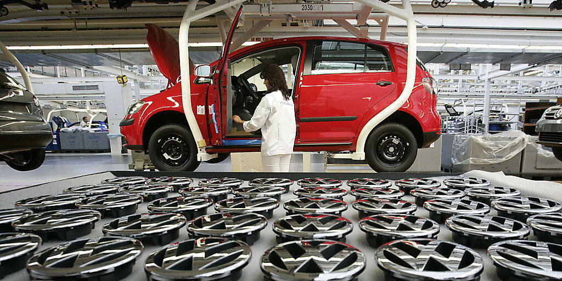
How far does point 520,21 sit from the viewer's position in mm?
4754

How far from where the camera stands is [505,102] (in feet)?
54.1

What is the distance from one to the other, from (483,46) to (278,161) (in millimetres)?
5683

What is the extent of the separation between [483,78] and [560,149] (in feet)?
33.7

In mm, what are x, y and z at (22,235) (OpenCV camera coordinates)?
(-544, 200, 517)

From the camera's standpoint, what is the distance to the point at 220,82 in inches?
95.5

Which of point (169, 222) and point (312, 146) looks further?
point (312, 146)

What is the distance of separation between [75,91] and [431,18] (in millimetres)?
13269

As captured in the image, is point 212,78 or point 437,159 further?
point 437,159

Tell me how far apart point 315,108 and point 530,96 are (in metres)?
15.9

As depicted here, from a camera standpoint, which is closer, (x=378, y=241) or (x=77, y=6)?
(x=378, y=241)

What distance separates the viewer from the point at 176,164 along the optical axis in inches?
109

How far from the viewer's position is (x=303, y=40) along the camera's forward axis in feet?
9.07

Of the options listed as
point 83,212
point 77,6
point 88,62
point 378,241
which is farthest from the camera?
point 88,62

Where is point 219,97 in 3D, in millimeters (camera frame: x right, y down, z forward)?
(-626, -431, 2490)

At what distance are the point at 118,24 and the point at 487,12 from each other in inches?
245

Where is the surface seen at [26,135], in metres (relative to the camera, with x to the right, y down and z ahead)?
(-2.10, -0.04, 2.03)

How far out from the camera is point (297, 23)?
4504 millimetres

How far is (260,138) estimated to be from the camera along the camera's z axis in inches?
109

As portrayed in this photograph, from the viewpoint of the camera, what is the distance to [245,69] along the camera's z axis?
4969mm

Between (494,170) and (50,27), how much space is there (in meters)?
8.31

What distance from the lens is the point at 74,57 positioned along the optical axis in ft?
20.3

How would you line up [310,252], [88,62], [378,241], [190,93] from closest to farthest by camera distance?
1. [310,252]
2. [378,241]
3. [190,93]
4. [88,62]
